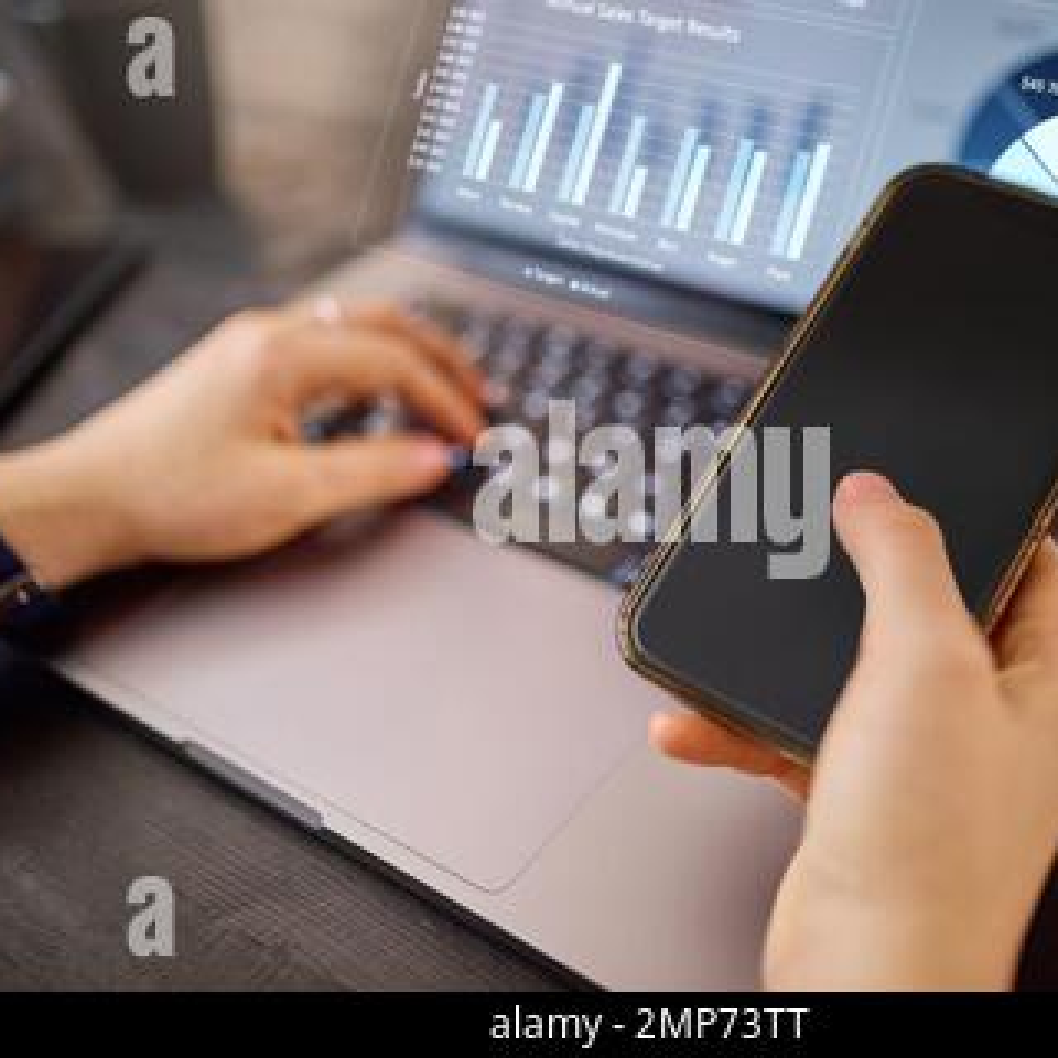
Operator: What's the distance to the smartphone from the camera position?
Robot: Maybe 0.414 m.
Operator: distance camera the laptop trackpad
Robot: 0.461 m from the camera.
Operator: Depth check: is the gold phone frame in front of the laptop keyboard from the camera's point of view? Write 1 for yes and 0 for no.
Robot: 1
